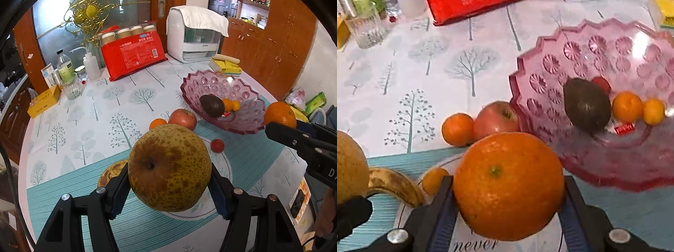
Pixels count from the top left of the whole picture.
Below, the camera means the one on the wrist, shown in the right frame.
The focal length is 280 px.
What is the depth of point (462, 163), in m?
0.109
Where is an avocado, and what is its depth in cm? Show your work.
Pixel: (587, 106)
Edges: (586, 79), (589, 135)
Size in pixels = √((589 − 586)² + (135 − 79)²) = 56 px
Real size ≈ 7.0 cm
Distance = focal length × real size / size in pixels = 280 × 7.0 / 56 = 35.0 cm
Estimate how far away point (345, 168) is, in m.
0.150
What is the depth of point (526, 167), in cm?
9.8
